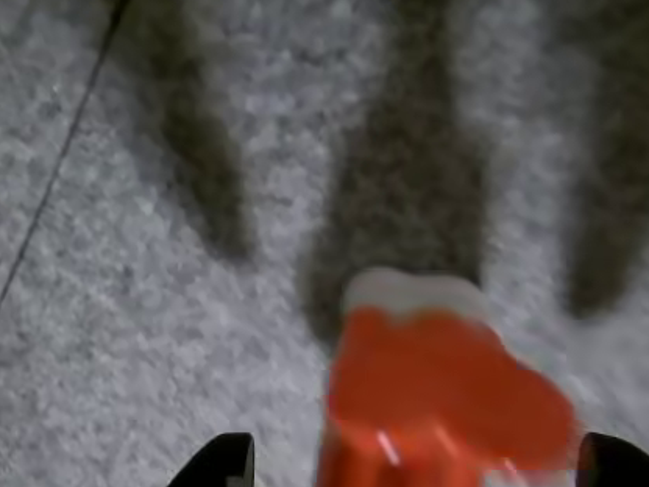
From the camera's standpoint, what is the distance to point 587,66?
118mm

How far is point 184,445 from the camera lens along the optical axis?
0.169 meters

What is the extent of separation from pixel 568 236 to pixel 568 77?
0.048 m

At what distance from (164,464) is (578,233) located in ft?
0.660

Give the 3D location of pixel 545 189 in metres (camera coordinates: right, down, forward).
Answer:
(0.069, -0.016, 0.127)

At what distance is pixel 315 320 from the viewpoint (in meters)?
0.146

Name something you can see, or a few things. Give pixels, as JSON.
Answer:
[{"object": "grey bench", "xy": [52, 233]}]

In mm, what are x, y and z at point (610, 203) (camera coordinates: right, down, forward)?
(90, -12, 128)

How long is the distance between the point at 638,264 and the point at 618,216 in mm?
20

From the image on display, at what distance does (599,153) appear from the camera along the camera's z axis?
0.124 meters

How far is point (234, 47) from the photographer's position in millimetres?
120

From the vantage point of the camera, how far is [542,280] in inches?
5.36

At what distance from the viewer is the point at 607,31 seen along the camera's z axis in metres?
0.115

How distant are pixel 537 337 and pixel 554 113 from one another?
76 mm

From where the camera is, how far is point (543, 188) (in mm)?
127
